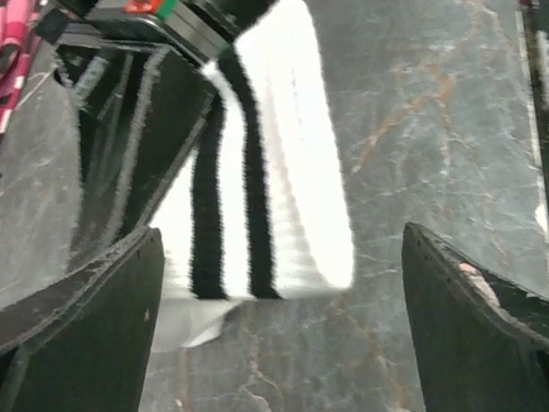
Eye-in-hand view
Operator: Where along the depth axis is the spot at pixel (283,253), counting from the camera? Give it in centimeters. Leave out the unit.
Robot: 13.3
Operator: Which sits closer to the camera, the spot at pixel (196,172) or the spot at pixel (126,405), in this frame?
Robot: spot at pixel (126,405)
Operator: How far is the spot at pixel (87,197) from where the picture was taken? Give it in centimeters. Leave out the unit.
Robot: 17.7
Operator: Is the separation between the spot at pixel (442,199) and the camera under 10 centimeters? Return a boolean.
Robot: false
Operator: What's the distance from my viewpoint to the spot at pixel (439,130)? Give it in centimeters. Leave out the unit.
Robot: 26.9
